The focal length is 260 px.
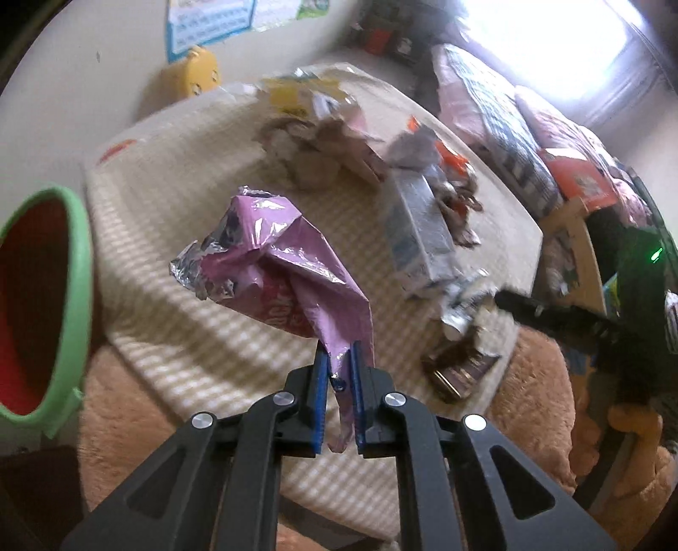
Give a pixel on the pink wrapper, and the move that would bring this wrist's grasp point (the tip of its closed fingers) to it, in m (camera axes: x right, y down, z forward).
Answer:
[276,271], offset (-0.026, -0.040, -0.025)

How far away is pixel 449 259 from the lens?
19.8cm

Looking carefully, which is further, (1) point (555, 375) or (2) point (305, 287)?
(1) point (555, 375)

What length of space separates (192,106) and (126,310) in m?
0.280

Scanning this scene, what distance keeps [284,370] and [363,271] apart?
109 millimetres

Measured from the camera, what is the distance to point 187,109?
242mm

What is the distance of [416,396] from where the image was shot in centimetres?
19.9

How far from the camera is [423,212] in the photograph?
8.23 inches

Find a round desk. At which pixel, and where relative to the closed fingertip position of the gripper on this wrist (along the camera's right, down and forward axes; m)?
[169,237], offset (-0.145, -0.076, 0.054)

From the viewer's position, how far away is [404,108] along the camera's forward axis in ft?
1.235

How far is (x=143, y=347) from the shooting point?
144mm

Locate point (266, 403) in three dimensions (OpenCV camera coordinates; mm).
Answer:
(-24, 38, 76)

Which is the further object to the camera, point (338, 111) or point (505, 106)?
point (505, 106)

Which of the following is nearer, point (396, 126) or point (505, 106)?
point (396, 126)

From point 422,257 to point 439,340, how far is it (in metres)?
0.086

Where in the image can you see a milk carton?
[419,237]

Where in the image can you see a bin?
(63, 296)

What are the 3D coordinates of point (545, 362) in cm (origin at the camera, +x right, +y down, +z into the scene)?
(26.5, 9.9, 24.8)

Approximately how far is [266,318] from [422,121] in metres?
0.438

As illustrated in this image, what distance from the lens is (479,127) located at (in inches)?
16.15

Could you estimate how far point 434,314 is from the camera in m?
0.236
